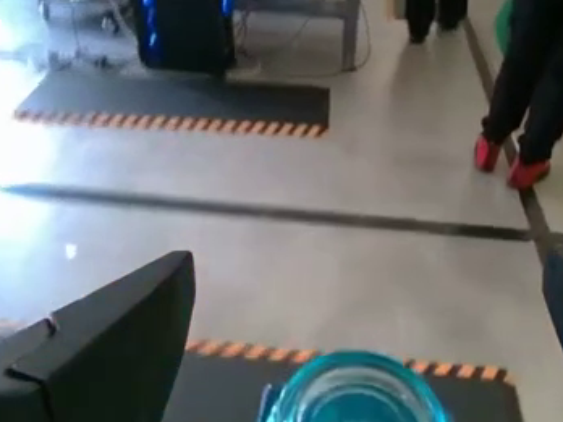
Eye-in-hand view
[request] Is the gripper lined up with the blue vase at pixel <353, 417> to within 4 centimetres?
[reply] No
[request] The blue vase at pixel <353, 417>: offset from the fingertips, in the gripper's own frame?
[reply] Left by 0.3 centimetres, then down by 5.2 centimetres, then forward by 1.2 centimetres
